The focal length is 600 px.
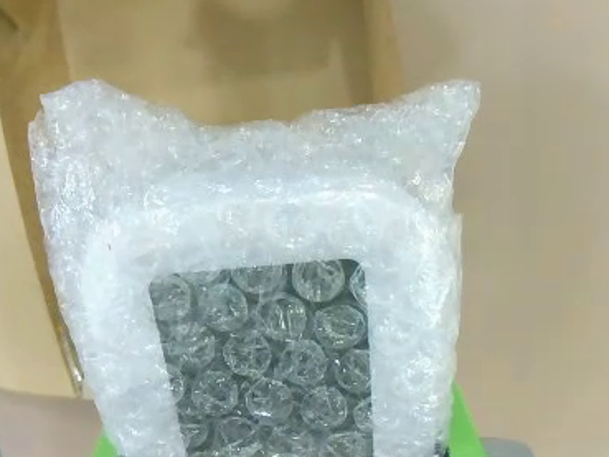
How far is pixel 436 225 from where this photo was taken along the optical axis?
101mm

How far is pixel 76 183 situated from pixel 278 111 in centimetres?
25.3

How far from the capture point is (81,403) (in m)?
0.420

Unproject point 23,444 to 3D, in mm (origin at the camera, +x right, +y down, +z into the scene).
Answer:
(-231, 180, 438)

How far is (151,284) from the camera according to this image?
10.1 centimetres

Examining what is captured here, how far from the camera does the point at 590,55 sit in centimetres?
32.7

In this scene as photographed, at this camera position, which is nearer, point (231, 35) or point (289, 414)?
point (289, 414)

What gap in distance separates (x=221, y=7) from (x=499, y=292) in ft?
0.811

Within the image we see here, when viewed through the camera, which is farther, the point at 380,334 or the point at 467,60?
the point at 467,60

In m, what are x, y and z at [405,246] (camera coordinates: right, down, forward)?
(0.017, 0.003, 0.100)

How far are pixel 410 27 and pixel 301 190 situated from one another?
0.263 metres

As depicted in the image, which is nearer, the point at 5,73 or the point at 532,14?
the point at 5,73

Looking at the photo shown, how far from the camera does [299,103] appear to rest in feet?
1.129

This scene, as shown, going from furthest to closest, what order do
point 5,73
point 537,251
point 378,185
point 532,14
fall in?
point 537,251 > point 532,14 > point 5,73 > point 378,185

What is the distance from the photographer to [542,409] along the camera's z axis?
40.3cm

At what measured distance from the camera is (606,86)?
33.2 cm

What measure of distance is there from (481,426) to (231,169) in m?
0.370

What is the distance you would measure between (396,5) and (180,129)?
25.6 centimetres

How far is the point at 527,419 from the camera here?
1.330ft

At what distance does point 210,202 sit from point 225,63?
0.848ft

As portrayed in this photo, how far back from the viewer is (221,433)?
0.109 meters

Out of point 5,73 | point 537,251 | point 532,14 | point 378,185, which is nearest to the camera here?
point 378,185

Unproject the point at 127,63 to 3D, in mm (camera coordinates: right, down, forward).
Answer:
(-105, -99, 339)
